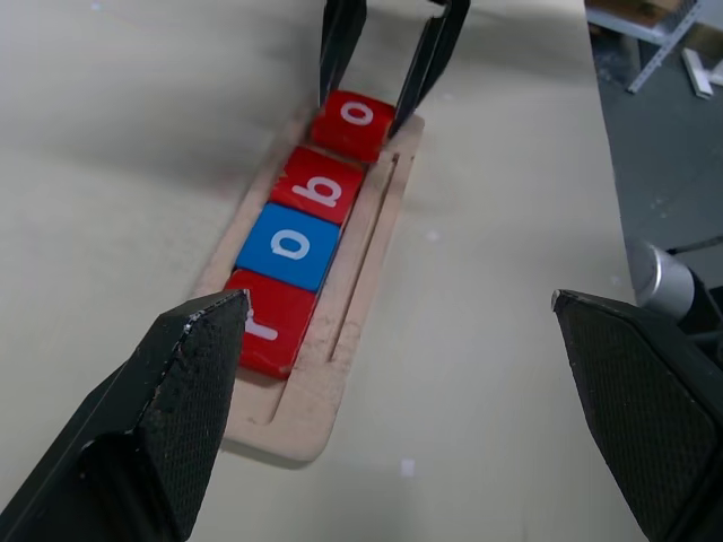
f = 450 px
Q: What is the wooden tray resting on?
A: A pale tabletop
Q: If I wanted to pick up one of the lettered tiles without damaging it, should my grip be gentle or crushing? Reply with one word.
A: Gentle
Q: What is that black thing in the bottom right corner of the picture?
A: A gripper finger
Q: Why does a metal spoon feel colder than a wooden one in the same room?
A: Metal conducts heat away from your hand faster than wood does.
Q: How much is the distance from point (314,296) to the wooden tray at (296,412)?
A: Approximately 40 millimeters
